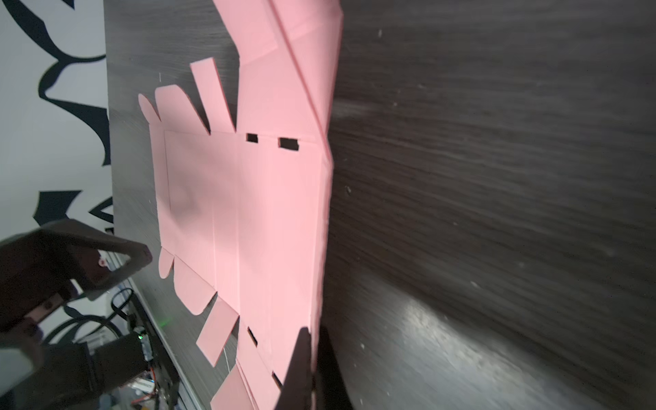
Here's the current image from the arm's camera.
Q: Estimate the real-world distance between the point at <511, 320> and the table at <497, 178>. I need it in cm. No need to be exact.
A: 5 cm
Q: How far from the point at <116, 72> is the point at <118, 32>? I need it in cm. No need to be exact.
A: 5 cm
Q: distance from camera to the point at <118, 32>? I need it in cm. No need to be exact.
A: 34 cm
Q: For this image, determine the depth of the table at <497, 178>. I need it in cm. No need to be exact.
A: 9 cm
